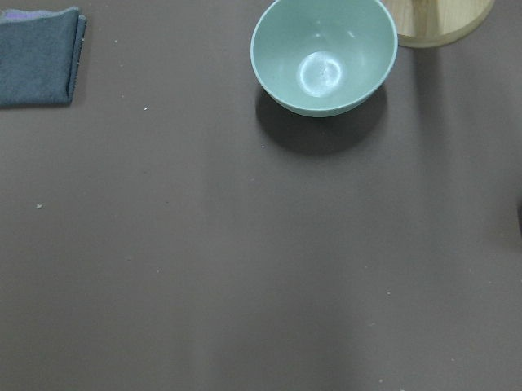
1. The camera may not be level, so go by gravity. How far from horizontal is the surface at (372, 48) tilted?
approx. 58°
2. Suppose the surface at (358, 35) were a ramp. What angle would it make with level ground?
approx. 51°
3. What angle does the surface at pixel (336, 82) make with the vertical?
approx. 87°
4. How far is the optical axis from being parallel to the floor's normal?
approx. 16°
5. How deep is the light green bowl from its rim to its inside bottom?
approx. 49 millimetres
